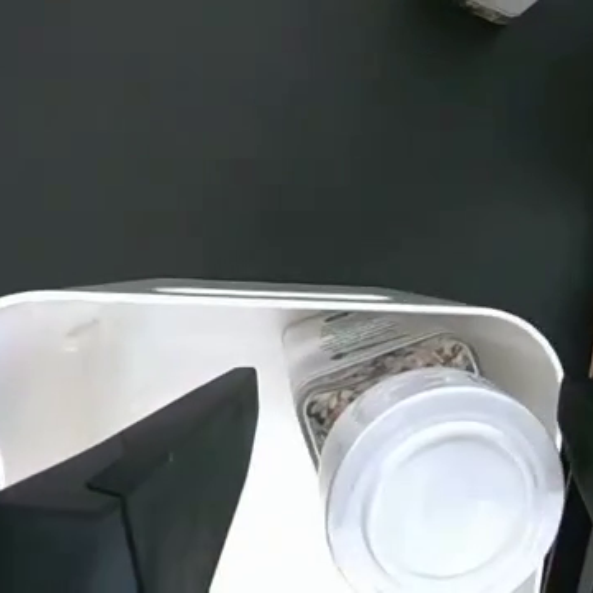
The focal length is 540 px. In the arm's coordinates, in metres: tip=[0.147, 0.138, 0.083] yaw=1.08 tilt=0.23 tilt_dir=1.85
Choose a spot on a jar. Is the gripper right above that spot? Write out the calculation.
Jar: pixel (435, 470)
Spot straight below the gripper: (414, 390)
Offset right in the picture ≈ -0.002 m
Offset up in the picture ≈ -0.007 m
Picture right, in the arm's axes = (cos(yaw), sin(yaw)) = (cos(1.08), sin(1.08)) = (0.471, 0.882)
Picture up, in the arm's axes = (-sin(yaw), cos(yaw)) = (-0.882, 0.471)
Move = offset right × picture right + offset up × picture up = -0.002 × (0.471, 0.882) + (-0.007) × (-0.882, 0.471) = (0.005, -0.005) m
New position = tip + move = (0.147, 0.138) + (0.005, -0.005) = (0.152, 0.133) m
Length of the move = √(0.005² + (-0.005)²) = 0.007 m
Lined up (within 0.02 m)? 0.007 < 0.02, so yes
